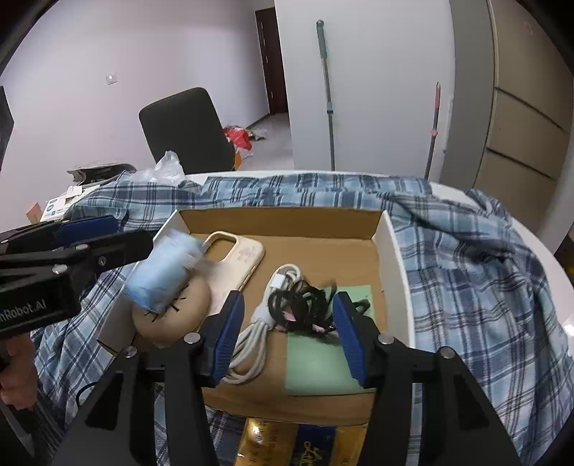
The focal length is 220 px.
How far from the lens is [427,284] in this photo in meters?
0.178

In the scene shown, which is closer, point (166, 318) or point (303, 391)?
point (303, 391)

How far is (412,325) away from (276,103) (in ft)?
13.905

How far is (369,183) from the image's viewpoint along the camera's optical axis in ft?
1.047

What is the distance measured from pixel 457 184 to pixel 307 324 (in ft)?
3.696

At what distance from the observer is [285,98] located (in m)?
3.367

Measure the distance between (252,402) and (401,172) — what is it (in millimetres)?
1373

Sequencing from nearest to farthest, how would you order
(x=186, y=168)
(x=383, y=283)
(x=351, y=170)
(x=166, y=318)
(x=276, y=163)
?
(x=166, y=318), (x=383, y=283), (x=186, y=168), (x=351, y=170), (x=276, y=163)

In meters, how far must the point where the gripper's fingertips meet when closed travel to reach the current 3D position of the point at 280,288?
0.058

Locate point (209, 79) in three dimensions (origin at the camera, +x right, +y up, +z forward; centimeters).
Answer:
(-91.4, 190.7, 200.4)

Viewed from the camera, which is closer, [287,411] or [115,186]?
[287,411]

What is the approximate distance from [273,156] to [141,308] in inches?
92.09

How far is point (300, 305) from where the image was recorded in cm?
16.0

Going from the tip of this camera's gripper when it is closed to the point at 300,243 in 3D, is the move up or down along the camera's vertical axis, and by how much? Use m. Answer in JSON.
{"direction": "up", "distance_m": 0.032}

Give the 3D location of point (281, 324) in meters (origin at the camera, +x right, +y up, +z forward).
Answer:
(-0.003, -0.066, 0.161)

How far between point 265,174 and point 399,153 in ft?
3.520

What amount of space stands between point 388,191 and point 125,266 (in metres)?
0.390

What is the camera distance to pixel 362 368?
67 mm

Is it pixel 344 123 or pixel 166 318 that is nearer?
pixel 166 318

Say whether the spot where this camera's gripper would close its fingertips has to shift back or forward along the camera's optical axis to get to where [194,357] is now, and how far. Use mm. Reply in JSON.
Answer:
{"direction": "back", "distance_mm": 61}

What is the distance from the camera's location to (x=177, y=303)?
0.538 feet

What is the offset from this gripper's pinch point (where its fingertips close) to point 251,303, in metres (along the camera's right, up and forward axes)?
(-0.032, -0.021, 0.063)

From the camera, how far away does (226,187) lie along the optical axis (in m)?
0.338

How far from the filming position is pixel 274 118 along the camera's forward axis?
11.476 ft

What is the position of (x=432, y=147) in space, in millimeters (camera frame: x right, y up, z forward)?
(636, 402, 743)

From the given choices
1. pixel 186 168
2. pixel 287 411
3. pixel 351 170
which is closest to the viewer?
pixel 287 411

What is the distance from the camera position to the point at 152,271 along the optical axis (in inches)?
6.09
